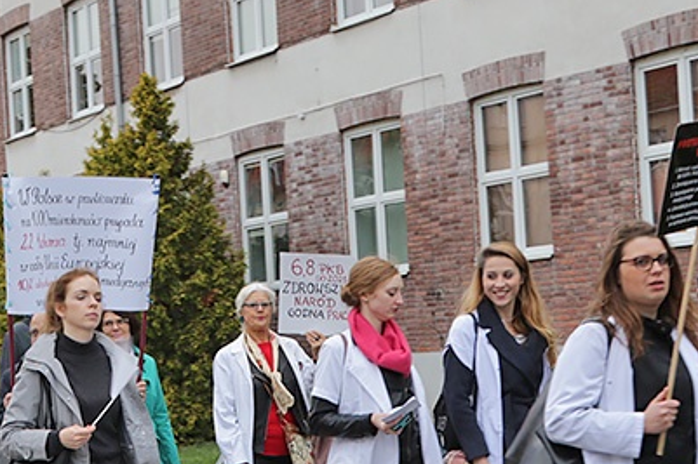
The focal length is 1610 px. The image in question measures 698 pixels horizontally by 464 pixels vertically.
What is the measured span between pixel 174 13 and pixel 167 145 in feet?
12.3

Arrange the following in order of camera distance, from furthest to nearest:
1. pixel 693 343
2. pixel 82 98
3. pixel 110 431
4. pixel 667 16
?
pixel 82 98, pixel 667 16, pixel 110 431, pixel 693 343

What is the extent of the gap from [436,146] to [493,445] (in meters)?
13.7

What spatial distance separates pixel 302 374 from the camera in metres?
9.97

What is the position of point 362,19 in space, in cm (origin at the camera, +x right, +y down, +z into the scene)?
(18, -293, 2252)

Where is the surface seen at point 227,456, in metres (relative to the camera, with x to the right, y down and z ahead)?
(-0.75, 1.39, 9.87)

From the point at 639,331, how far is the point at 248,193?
19.6m

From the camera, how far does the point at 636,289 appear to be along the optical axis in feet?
19.5

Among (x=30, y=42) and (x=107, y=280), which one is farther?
(x=30, y=42)

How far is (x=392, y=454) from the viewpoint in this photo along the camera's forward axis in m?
7.49

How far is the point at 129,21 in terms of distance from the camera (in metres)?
27.9

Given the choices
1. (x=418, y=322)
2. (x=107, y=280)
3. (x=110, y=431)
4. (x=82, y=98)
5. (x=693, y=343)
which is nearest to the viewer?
(x=693, y=343)

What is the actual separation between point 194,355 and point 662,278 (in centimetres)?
1778

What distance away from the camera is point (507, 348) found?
8001 mm

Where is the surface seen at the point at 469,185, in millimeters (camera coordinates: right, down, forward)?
(1537, -597, 20912)

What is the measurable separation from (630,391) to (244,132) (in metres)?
19.5

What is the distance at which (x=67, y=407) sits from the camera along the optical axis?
24.0ft

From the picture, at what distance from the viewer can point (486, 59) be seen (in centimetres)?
2054

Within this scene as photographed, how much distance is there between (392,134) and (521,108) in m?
2.64

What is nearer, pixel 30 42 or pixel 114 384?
pixel 114 384

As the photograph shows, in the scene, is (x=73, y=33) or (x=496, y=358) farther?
(x=73, y=33)

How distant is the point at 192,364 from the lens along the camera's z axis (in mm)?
23295

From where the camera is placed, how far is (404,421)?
7512 millimetres
